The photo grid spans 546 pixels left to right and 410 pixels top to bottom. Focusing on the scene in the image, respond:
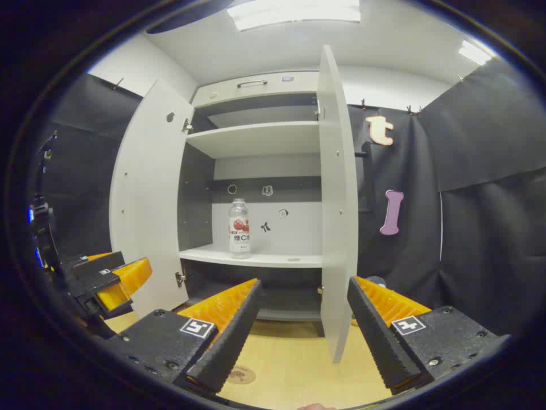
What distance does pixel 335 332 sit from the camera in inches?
9.59

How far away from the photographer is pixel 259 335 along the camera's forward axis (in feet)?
1.653

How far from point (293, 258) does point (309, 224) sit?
237mm

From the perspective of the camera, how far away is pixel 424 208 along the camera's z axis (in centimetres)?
80.5

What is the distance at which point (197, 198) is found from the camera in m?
0.690

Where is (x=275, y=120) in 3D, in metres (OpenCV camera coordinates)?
(-0.001, -0.411, 0.712)

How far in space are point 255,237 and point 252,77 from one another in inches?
29.68

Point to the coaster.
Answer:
(240, 374)

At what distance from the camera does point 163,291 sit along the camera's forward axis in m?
0.435

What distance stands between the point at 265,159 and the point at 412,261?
1072mm

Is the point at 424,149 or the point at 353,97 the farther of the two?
the point at 353,97

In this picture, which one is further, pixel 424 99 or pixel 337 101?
pixel 424 99

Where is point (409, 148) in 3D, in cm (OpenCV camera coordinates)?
(81.9, -41.0, 84.6)

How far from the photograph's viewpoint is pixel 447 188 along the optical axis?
68.3cm

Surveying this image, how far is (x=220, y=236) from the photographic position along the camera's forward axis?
806mm

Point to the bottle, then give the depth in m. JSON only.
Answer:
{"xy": [239, 228], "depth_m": 0.550}

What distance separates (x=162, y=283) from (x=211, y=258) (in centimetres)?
19.6

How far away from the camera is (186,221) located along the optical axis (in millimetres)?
621

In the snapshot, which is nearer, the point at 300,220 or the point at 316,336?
the point at 316,336
